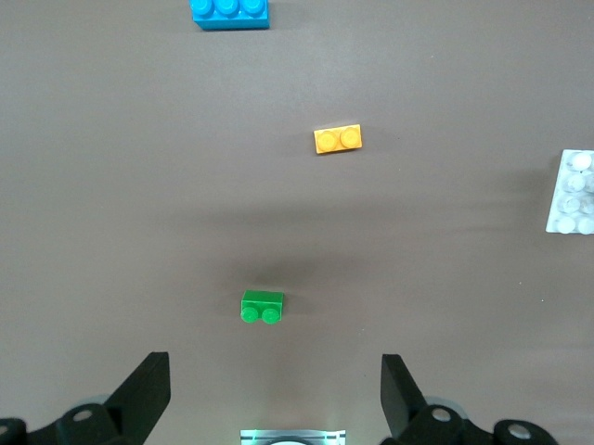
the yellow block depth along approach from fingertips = 335 millimetres
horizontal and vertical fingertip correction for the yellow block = right: 65 millimetres / up: 152 millimetres
